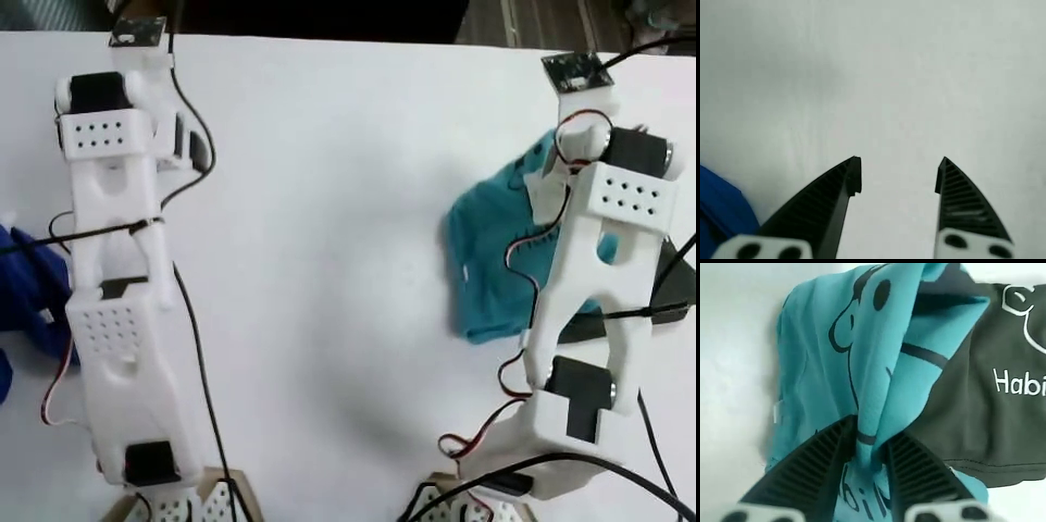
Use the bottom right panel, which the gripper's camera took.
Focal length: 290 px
What is the Euclidean distance between the dark shirt at column 1001, row 417 and the point at column 731, row 298 in centimetres? 22.6 cm
What is the Euclidean distance between the point at column 743, row 320 and the point at column 781, row 362 in centimetres? 5.2 cm
What is the Euclidean distance between the point at column 759, row 366 and the point at column 992, row 440 in centimetres? 19.1 cm
What is the Euclidean distance between the point at column 811, row 273 and the point at column 1014, row 389 in centimetres? 18.1 cm
Check whether the distance from the camera to the point at column 743, row 320 is below 14 cm. Answer yes or no. no
Determine whether the dark shirt at column 1001, row 417 is positioned at a distance of less than 9 cm from the camera. Answer yes or no. no
Let me know the depth of the point at column 759, row 366. In centimetres, please. 23.0 cm
What's the range from the camera to the point at column 731, row 298 in centimetres? 22.0 cm
